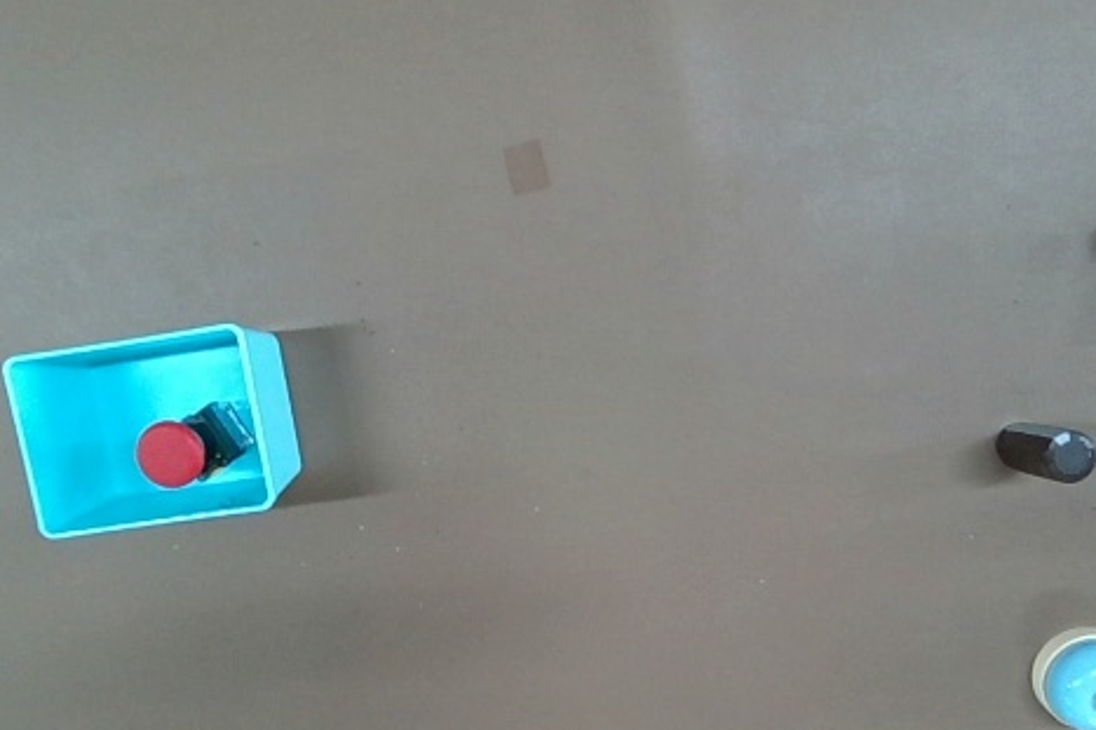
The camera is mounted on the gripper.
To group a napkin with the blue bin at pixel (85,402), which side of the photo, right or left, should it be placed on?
Left.
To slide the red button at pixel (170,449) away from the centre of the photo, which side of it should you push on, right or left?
Right.
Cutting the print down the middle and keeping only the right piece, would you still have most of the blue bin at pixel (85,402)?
No.
